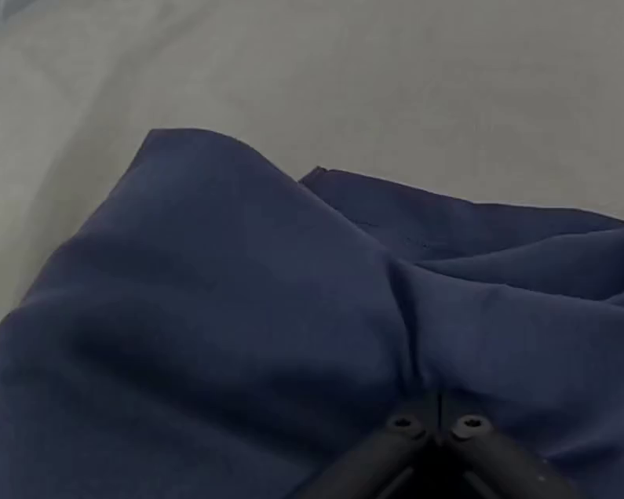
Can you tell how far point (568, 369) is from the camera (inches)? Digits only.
3.6
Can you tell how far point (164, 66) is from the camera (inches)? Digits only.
12.3
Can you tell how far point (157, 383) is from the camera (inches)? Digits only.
4.5
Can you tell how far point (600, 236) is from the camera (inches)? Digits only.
4.5
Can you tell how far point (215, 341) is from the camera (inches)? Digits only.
4.6
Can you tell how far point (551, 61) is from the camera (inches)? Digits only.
8.8
